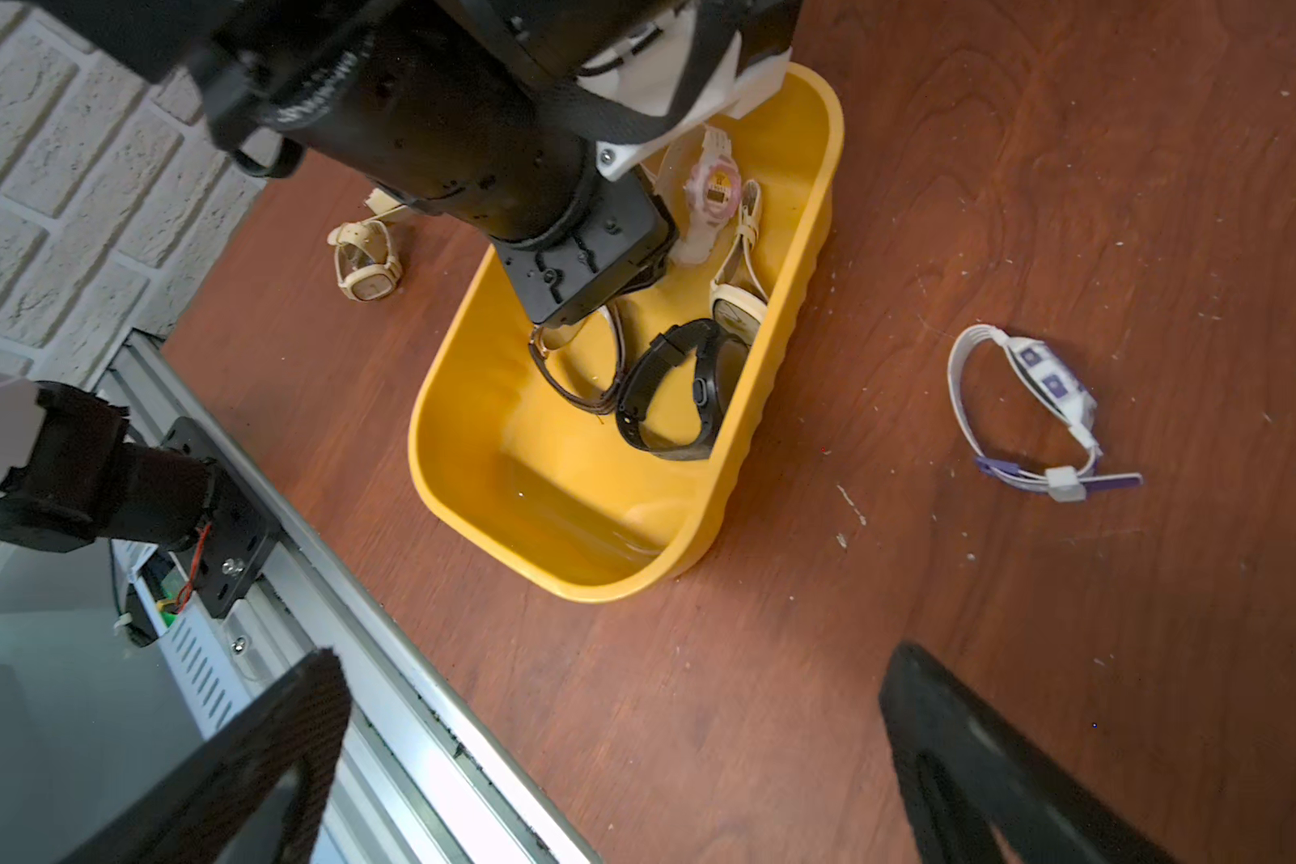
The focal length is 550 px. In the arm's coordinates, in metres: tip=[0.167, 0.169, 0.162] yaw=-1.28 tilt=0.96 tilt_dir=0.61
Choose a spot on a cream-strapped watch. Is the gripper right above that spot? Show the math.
Cream-strapped watch: at (738, 306)
Going straight down, the gripper lands at: (779, 658)
Offset right in the image: about 0.002 m
Offset up in the image: about 0.140 m
Image right, in the arm's axes = (cos(yaw), sin(yaw)) = (cos(-1.28), sin(-1.28)) = (0.287, -0.958)
Image up, in the arm's axes = (-sin(yaw), cos(yaw)) = (0.958, 0.287)
Move = offset right * image right + offset up * image up = 0.002 * (0.287, -0.958) + 0.140 * (0.958, 0.287) = (0.135, 0.038) m
New position = tip + move = (0.167, 0.169) + (0.135, 0.038) = (0.302, 0.207) m
Length of the move = sqrt(0.135^2 + 0.038^2) = 0.140 m
Lined up (within 0.02 m)? 0.140 >= 0.02, so no
